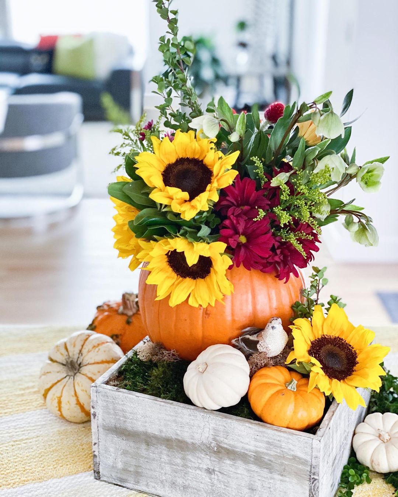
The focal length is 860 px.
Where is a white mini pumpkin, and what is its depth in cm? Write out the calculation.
Position in the image: (75, 373)
Endpoints: (52, 413), (98, 333)
Apparent size = √((98 - 52)² + (413 - 333)²) = 92 px
Physical size ≈ 12.3 cm
Distance = focal length · physical size / apparent size = 860 · 12.3 / 92 = 115.0 cm
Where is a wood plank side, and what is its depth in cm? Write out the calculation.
Position in the image: (94, 430)
Endpoints: (93, 383), (96, 478)
Apparent size = √((96 - 93)² + (478 - 383)²) = 95 px
Physical size ≈ 10.9 cm
Distance = focal length · physical size / apparent size = 860 · 10.9 / 95 = 98.7 cm
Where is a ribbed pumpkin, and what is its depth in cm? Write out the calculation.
Position in the image: (220, 316)
Endpoints: (146, 327), (299, 292)
Apparent size = √((299 - 146)² + (327 - 292)²) = 157 px
Physical size ≈ 18.2 cm
Distance = focal length · physical size / apparent size = 860 · 18.2 / 157 = 99.7 cm
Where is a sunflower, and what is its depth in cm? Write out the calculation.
Position in the image: (186, 172)
Endpoints: (136, 166), (234, 176)
Apparent size = √((234 - 136)² + (176 - 166)²) = 99 px
Physical size ≈ 10.4 cm
Distance = focal length · physical size / apparent size = 860 · 10.4 / 99 = 90.3 cm
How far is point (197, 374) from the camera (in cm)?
93.9
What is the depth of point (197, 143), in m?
0.923
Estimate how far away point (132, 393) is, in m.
0.953
